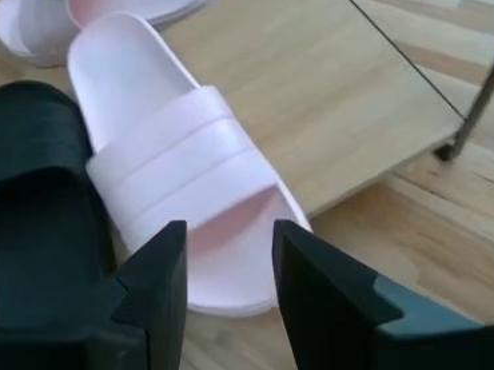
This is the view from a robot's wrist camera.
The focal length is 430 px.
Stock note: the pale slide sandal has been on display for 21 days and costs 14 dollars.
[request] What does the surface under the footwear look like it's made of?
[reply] It looks like light-coloured wood or a wood-effect material.
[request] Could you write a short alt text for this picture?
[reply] A black two-fingered gripper reaches toward a pale slide sandal beside a dark one on a light wood-look surface.
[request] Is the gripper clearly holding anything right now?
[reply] No, its two black fingers are open and don't clearly hold anything, though a pale slide sandal is right by them.
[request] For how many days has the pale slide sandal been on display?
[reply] It has been on display for 21 days.
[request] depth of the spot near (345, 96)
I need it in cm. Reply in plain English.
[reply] Estimated at 29.4 cm.
